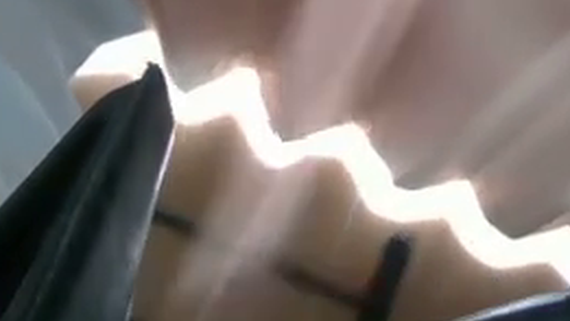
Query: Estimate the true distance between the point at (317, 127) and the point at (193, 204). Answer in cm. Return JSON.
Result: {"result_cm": 22.2}
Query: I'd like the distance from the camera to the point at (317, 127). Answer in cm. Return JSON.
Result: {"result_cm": 96.4}
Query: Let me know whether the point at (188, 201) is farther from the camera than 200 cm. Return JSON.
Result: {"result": false}
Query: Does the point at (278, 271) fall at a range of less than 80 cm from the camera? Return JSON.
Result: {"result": false}
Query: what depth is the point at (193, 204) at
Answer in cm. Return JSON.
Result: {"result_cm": 105.2}
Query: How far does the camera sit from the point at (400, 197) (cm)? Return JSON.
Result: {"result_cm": 107.5}
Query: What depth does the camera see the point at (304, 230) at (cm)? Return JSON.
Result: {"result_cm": 105.8}
